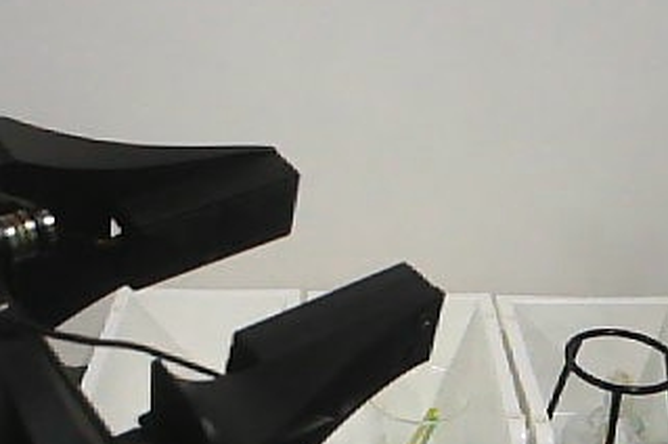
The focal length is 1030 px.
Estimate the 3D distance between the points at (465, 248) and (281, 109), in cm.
20.3
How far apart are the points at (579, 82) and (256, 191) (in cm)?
65.1
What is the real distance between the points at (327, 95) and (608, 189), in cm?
25.3
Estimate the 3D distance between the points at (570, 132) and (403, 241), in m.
0.17
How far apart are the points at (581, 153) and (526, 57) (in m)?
0.10
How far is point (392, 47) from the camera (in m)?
0.84
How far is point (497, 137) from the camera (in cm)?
86.4
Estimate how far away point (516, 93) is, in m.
0.85
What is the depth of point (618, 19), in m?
0.83
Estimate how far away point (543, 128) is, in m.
0.86
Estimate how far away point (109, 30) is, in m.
0.83
